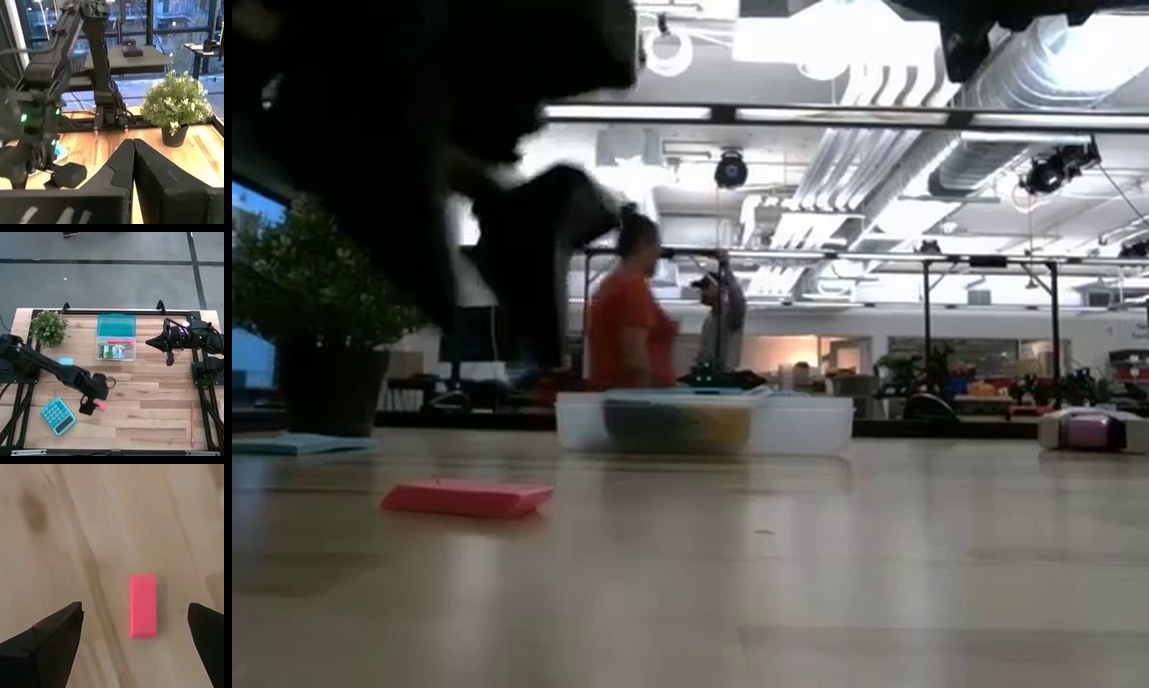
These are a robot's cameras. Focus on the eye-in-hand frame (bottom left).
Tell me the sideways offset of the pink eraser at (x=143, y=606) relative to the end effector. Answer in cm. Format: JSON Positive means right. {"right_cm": 0.7}
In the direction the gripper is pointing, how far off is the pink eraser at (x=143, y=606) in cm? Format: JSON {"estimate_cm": 4.7}
